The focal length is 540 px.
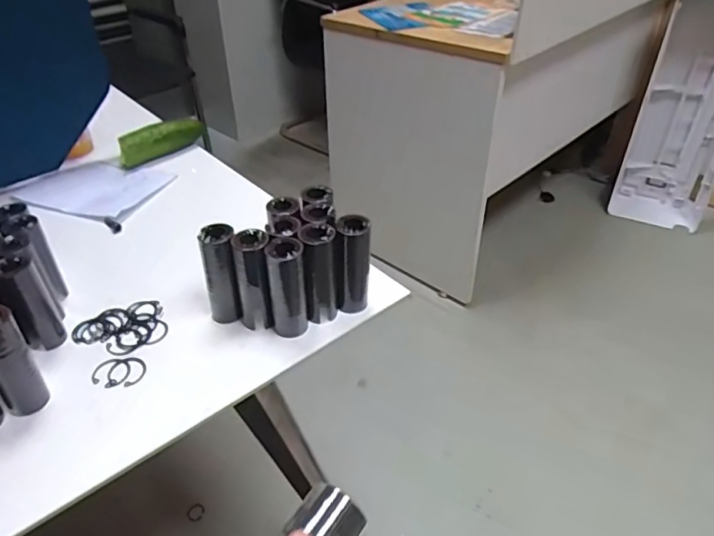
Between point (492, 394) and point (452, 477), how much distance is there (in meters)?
0.301

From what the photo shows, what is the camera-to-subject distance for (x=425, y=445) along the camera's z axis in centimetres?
124.6

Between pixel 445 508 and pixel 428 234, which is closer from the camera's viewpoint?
pixel 445 508

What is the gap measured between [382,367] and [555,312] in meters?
0.639

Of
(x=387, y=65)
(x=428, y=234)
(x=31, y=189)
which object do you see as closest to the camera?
(x=31, y=189)

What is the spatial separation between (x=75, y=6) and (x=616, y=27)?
1.393m

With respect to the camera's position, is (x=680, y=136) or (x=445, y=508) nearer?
(x=445, y=508)

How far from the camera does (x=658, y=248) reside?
185.3 centimetres

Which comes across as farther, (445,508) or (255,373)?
(445,508)

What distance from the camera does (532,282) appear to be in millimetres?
1808

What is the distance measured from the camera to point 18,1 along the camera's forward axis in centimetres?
65.7

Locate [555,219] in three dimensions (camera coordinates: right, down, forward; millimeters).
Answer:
(701, -171, 1978)

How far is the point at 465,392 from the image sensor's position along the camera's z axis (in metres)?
1.418

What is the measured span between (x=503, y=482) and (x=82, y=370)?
3.128 ft

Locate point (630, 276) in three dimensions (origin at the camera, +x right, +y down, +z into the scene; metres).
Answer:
(0.876, 0.029, 1.804)

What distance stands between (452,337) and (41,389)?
4.204 ft

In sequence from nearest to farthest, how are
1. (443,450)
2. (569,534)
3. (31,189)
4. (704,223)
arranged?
(31,189), (569,534), (443,450), (704,223)

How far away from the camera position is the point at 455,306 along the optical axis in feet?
5.430

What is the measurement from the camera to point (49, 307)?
0.508m

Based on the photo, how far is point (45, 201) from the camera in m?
0.751

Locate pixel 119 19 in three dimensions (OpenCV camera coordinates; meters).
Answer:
(-1.021, -1.067, 2.251)

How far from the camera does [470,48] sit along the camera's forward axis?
126.3 centimetres

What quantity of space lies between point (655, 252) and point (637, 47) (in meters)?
0.659
